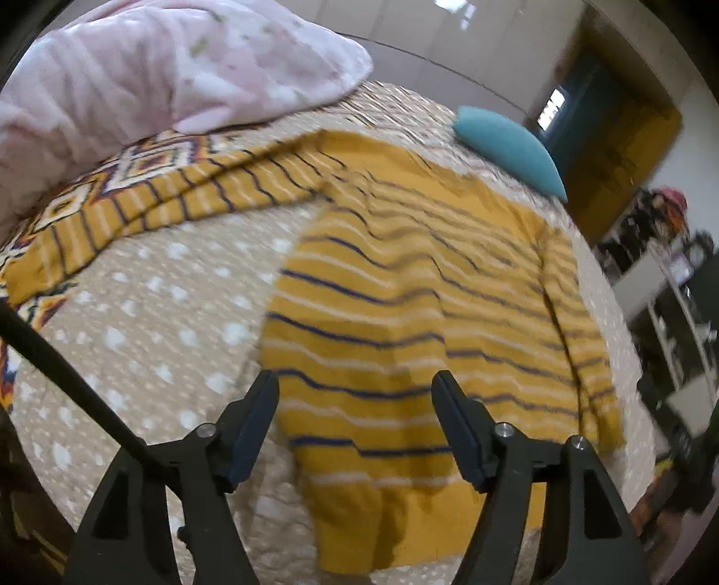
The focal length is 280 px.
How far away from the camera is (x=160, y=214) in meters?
0.200

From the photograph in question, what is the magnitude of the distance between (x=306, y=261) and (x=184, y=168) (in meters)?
0.186

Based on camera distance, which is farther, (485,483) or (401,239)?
(401,239)

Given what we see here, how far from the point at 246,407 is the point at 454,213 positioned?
0.355 m

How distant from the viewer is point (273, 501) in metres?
0.113

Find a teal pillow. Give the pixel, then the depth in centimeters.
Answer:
(508,149), 61.4 centimeters

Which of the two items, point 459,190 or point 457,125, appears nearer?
point 459,190

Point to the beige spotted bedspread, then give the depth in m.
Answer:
[157,315], 0.158 m

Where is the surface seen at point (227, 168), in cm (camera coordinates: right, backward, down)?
(-14.1, -25.5, -14.4)

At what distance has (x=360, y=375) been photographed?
0.176 metres

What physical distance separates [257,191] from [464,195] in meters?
0.326

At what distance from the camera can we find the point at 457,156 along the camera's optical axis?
1.909 feet

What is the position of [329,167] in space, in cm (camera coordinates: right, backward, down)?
(-3.3, -31.9, -16.7)

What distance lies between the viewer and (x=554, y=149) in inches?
88.46

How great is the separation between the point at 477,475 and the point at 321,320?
14.6cm

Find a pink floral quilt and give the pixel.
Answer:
(157,77)

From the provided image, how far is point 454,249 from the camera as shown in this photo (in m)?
0.278

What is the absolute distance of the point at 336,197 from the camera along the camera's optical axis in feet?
0.887

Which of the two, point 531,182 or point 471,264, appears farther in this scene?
point 531,182

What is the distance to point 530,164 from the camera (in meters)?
0.617
